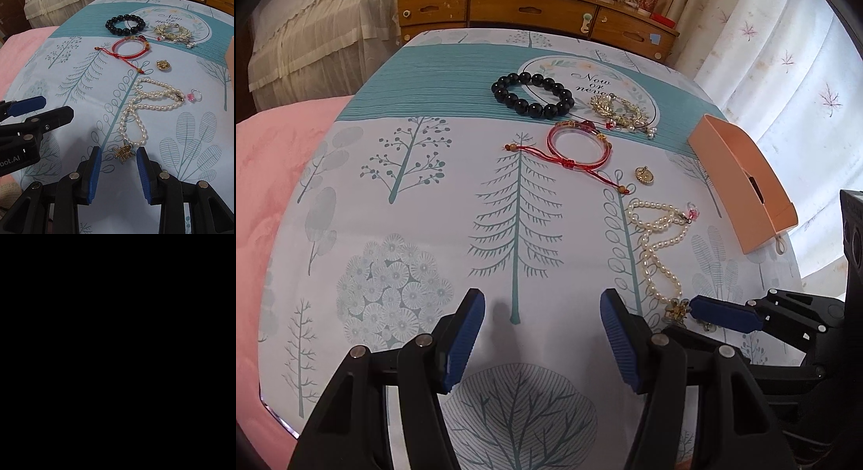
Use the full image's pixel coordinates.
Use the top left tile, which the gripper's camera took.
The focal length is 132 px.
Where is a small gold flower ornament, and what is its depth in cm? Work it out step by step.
Location: (124, 152)
Edges: (115, 158), (132, 144)
Span in pixels = sqrt((132 - 115)**2 + (158 - 144)**2) = 22 px
Real span ~ 2.4 cm
Depth = focal length * real span / span in pixels = 132 * 2.4 / 22 = 14.4 cm
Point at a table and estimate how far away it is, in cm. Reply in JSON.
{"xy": [74, 61], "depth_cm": 22.1}
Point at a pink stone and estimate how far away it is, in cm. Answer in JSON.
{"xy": [190, 96], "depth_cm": 14.3}
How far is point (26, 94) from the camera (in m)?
0.224
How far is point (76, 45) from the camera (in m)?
0.243
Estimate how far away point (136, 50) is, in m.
0.198
